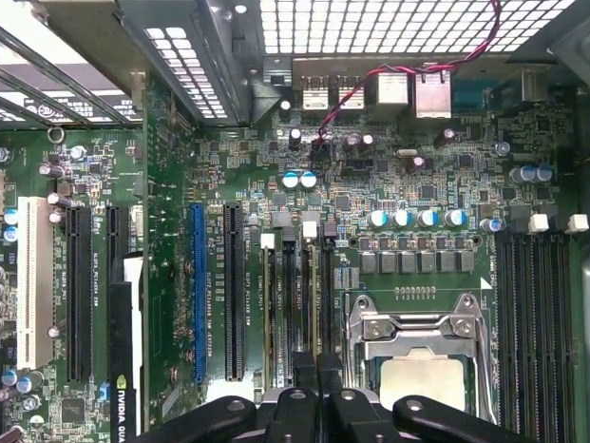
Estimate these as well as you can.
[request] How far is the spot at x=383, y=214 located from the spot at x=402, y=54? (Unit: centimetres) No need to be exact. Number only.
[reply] 8
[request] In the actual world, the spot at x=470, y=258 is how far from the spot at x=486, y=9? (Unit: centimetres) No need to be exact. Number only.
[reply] 11
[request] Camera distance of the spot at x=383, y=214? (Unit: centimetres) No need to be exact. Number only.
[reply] 19
